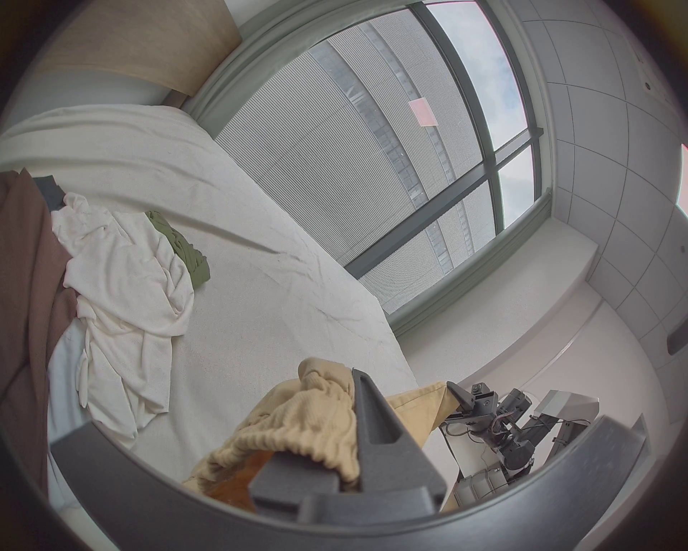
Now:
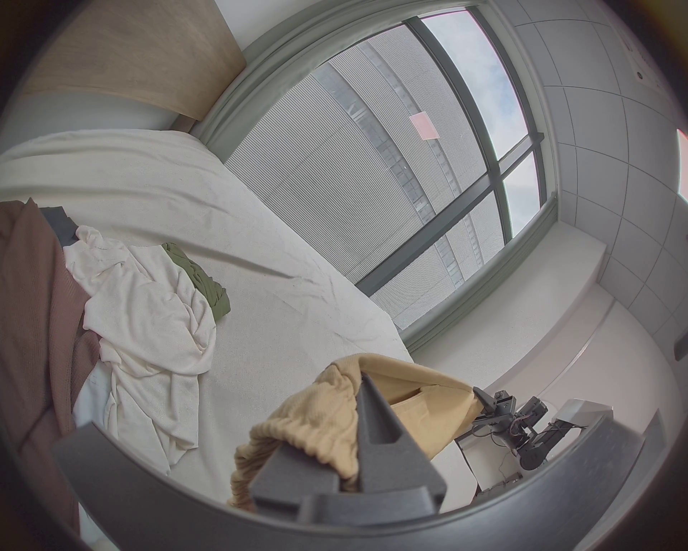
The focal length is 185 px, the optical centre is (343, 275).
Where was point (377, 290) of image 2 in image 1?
[365, 273]
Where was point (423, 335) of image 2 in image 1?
[409, 320]
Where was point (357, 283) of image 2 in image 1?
[345, 266]
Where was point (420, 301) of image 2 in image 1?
[408, 286]
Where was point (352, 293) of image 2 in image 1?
[339, 274]
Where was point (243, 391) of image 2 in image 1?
[218, 359]
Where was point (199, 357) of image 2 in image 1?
[174, 319]
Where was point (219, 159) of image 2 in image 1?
[209, 135]
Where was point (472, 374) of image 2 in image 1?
[455, 362]
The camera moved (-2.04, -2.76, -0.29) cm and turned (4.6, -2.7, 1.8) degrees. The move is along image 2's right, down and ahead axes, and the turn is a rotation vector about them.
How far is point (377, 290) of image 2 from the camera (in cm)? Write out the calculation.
Same point in image 1: (365, 273)
Lens distortion: small
Without the rotation = (365, 273) rotated by (-4.6, 2.7, -1.8) degrees = (374, 287)
Parallax in x = 374 - 377 = -3 px, too small to triangulate
Estimated depth ≈ 150.7 cm
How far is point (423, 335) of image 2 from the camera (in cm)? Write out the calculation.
Same point in image 1: (409, 320)
Lens distortion: small
Without the rotation = (409, 320) rotated by (-4.6, 2.7, -1.8) degrees = (422, 335)
Parallax in x = 422 - 423 = -1 px, too small to triangulate
Estimated depth ≈ 178.4 cm
